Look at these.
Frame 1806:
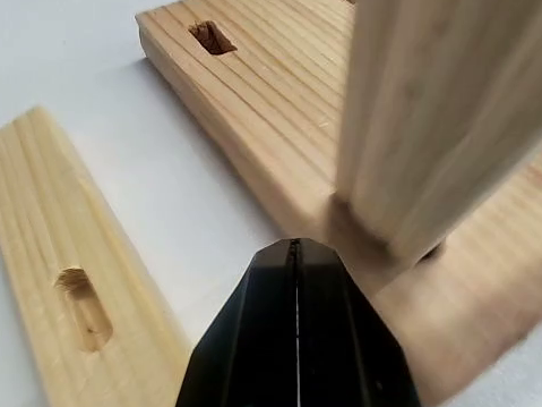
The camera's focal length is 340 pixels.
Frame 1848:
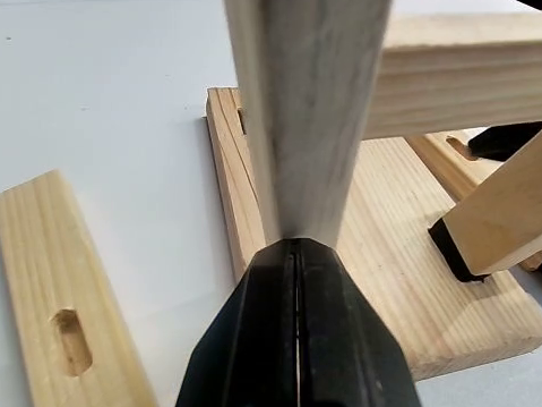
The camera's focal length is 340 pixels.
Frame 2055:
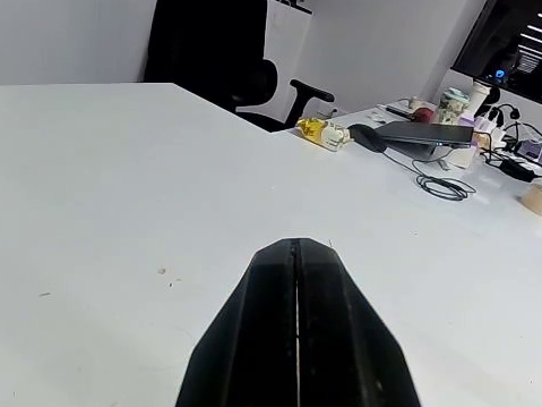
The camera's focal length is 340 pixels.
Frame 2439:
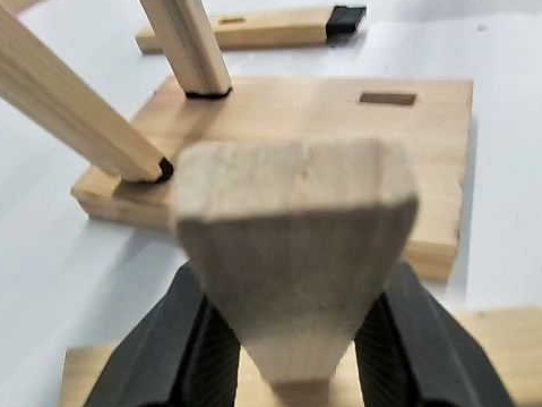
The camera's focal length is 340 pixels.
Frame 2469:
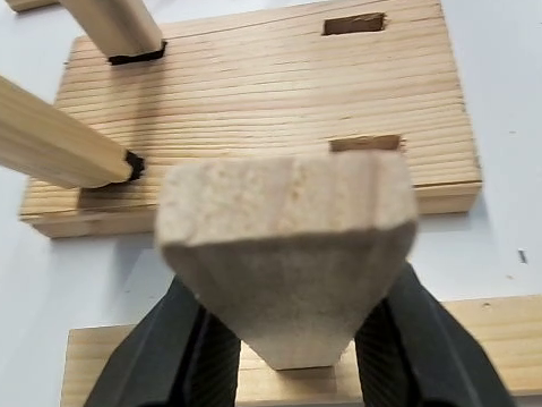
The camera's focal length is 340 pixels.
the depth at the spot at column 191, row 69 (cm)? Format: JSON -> {"value_cm": 19.8}
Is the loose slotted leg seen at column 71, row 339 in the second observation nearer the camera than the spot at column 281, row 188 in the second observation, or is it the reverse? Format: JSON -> {"value": "spot at column 281, row 188 in the second observation"}
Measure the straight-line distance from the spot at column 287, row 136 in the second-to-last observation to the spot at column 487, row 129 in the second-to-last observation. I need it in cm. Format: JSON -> {"value_cm": 12.7}
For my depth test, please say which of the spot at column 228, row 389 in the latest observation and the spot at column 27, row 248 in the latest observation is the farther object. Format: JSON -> {"value": "spot at column 27, row 248 in the latest observation"}
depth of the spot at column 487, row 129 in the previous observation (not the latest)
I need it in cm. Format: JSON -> {"value_cm": 21.8}
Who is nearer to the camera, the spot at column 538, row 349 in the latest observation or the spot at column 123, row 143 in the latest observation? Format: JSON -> {"value": "spot at column 538, row 349 in the latest observation"}
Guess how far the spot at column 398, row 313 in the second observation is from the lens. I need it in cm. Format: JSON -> {"value_cm": 15.0}
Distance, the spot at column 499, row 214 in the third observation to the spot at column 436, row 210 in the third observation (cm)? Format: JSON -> {"value_cm": 18.5}
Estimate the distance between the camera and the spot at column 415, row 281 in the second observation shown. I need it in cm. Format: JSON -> {"value_cm": 16.3}
